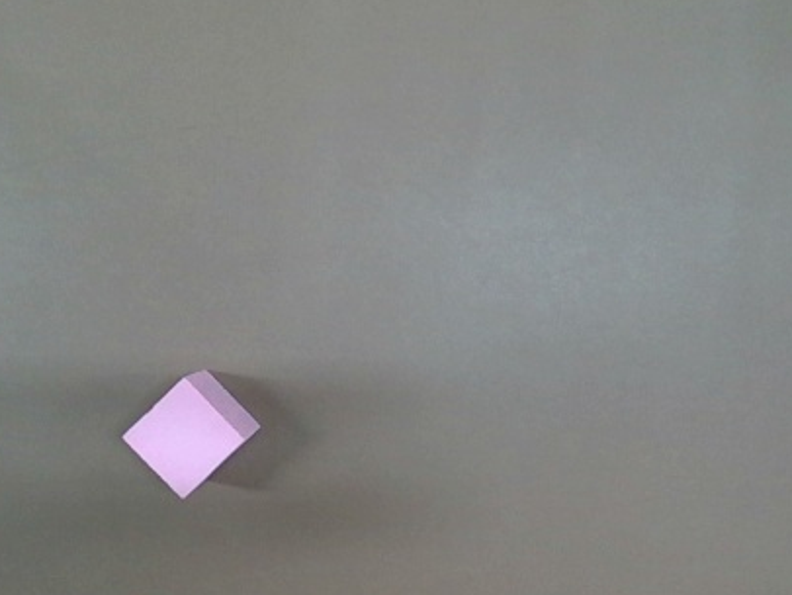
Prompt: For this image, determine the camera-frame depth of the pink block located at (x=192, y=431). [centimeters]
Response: Maybe 51.5 centimeters.

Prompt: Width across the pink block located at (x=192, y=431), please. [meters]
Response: Around 0.073 meters across.

